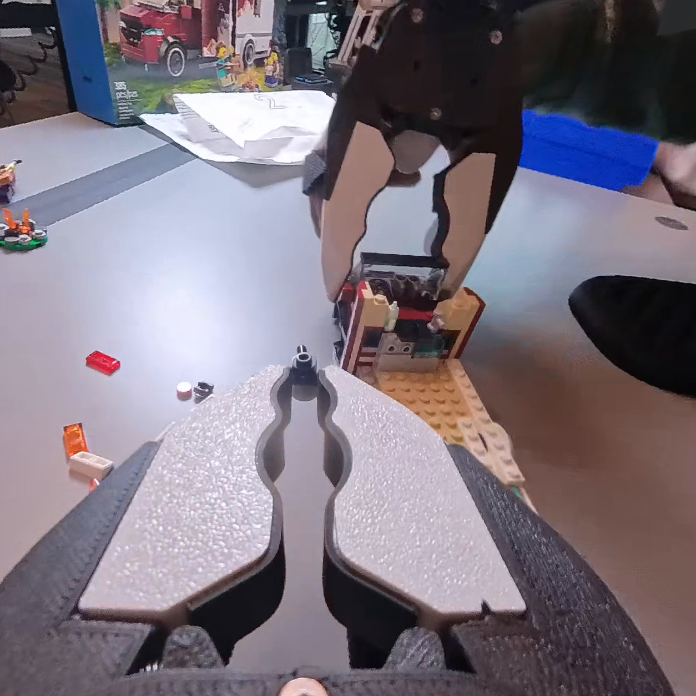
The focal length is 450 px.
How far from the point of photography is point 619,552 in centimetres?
20.0

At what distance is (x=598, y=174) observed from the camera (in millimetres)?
731

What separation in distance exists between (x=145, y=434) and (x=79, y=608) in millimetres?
154

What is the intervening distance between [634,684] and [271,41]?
74.1cm

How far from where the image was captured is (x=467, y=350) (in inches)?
11.87

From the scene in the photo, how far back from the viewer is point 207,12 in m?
0.557

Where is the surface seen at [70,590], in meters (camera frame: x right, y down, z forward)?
(-0.041, 0.036, 0.058)

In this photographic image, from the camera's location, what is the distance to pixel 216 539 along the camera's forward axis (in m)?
0.069

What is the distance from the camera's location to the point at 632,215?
23.03 inches

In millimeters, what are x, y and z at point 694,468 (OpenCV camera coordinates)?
(184, 68, 253)

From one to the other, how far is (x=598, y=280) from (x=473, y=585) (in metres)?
0.372

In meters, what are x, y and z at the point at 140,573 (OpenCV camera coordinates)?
(-0.032, 0.035, 0.062)

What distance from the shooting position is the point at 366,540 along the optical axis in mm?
71

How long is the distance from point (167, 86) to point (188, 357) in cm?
45.5

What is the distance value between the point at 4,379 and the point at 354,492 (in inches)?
8.42

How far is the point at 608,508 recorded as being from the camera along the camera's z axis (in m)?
0.219

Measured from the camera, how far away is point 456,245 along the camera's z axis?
10.51 inches
